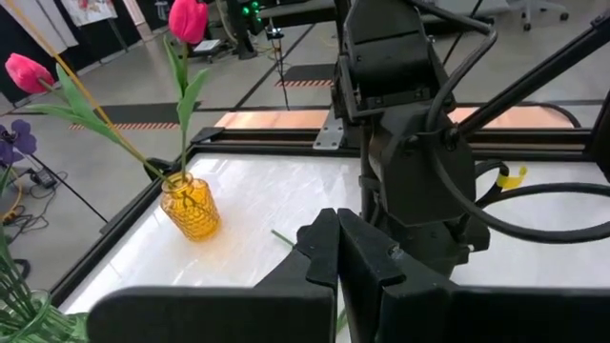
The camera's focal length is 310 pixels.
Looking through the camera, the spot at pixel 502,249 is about 38.1 cm away.
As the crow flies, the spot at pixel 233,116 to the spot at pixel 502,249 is 66.2 cm.
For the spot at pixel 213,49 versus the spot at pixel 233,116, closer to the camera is the spot at pixel 233,116.
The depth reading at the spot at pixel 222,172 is 62.9 cm.
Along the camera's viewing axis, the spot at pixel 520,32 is 303.4 cm out.
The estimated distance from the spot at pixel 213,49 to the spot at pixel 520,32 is 353.9 cm.
